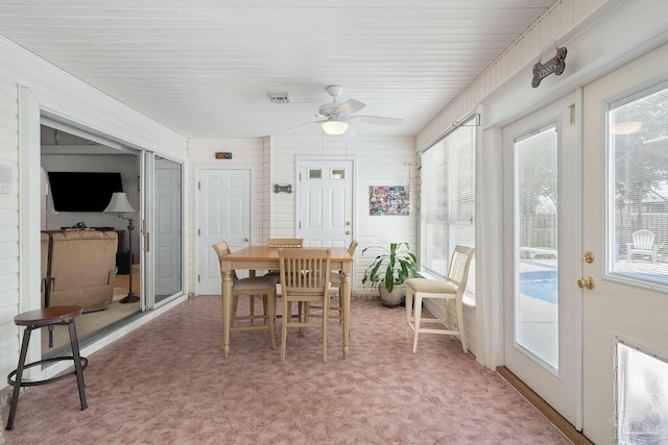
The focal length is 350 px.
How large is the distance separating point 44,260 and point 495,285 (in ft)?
14.8

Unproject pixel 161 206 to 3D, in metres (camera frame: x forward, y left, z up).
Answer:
(5.13, 2.51, 0.23)

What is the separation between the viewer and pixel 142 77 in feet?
10.3

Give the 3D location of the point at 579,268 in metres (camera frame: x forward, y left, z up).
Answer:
(1.95, -1.35, -0.25)

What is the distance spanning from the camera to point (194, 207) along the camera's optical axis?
5.48m

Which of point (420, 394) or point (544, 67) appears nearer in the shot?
point (544, 67)

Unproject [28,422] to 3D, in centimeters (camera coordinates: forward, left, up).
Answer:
(217, 187, -123)

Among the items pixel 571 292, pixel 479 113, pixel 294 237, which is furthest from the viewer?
pixel 294 237

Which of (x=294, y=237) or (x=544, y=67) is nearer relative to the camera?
(x=544, y=67)

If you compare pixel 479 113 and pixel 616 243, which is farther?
pixel 479 113

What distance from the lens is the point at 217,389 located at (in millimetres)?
2572

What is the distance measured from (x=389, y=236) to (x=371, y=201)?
1.98ft

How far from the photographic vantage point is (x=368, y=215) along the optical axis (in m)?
5.43

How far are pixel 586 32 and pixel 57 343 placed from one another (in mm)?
4804

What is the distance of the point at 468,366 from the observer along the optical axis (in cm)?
297

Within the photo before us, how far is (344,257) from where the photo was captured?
3182mm

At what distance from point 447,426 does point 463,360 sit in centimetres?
109

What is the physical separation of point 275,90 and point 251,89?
0.23 meters

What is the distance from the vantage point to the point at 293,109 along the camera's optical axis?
405cm

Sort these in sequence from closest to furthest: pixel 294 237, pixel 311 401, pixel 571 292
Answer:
1. pixel 571 292
2. pixel 311 401
3. pixel 294 237

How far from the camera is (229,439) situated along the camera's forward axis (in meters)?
2.00

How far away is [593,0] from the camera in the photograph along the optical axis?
1.74 metres

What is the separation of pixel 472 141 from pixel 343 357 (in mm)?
2363
